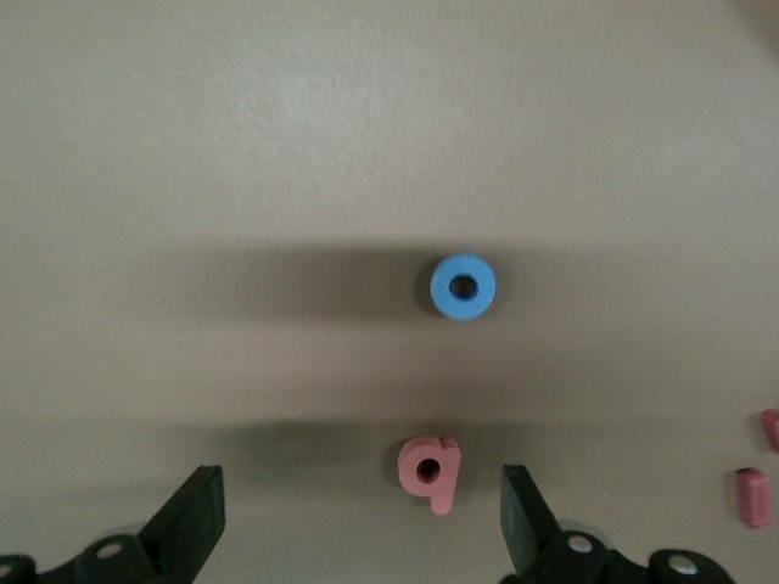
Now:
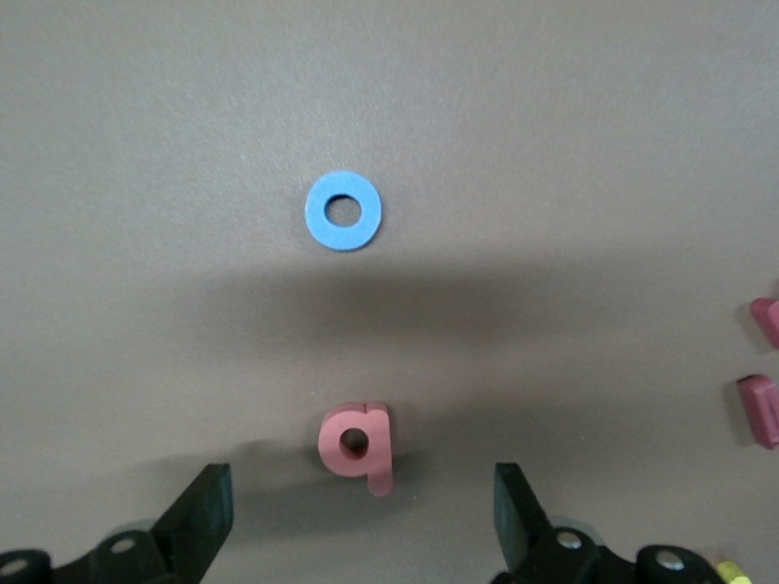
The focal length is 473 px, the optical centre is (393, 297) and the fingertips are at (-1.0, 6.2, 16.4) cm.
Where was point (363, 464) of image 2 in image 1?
[431, 487]
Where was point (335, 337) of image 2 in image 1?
[430, 384]
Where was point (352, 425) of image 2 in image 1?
[430, 456]
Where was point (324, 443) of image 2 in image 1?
[404, 466]
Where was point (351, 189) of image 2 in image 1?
[475, 273]
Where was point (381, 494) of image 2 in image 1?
[440, 513]
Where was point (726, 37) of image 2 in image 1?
out of view
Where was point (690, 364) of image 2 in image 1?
[704, 451]
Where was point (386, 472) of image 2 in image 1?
[448, 497]
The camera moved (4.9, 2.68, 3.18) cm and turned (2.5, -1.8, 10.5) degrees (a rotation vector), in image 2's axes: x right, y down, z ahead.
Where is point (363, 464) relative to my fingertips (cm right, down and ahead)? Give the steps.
Same point in image 1: (431, 487)
Lens distortion: small
Corrected for the turn = (431, 487) rotated by (-2.5, 1.8, -10.5) degrees = (483, 500)
Parallax in x = 483 - 363 = 120 px
Pixels from centre = 483 - 393 = 90 px
Depth = (focal length · move right - pixels from centre · move ahead) / parallax = (473 · 4.9 - 90 · 3.18) / 120 = (2317.7 - 286.2) / 120 = 2031.5 / 120 = 16.9 cm
Right of the camera = (x - centre x) · depth / focal length = (363 - 393) · 16.9 / 473 = -1.1 cm
Down from the camera = (y - centre y) · depth / focal length = (464 - 297) · 16.9 / 473 = 6.0 cm
Offset = (right, down, depth) - fingertips = (-1.1, 6.0, 16.9) - (-1.0, 6.2, 16.4) = (-0.1, -0.2, 0.5) cm
Would the fingertips close on that exact spot? yes
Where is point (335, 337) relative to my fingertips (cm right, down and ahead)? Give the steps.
Same point in image 1: (430, 384)
Lens distortion: small
Corrected for the turn = (430, 384) rotated by (-2.5, 1.8, -10.5) degrees = (463, 396)
Parallax in x = 463 - 335 = 128 px
Pixels from centre = 463 - 393 = 70 px
Depth = (focal length · move right - pixels from centre · move ahead) / parallax = (473 · 4.9 - 70 · 3.18) / 128 = (2317.7 - 222.6) / 128 = 2095.1 / 128 = 16.4 cm
Right of the camera = (x - centre x) · depth / focal length = (335 - 393) · 16.4 / 473 = -2.0 cm
Down from the camera = (y - centre y) · depth / focal length = (337 - 297) · 16.4 / 473 = 1.4 cm
Offset = (right, down, depth) - fingertips = (-2.0, 1.4, 16.4) - (-1.0, 6.2, 16.4) = (-1.0, -4.8, 0.0) cm
Would the fingertips close on that exact spot? no
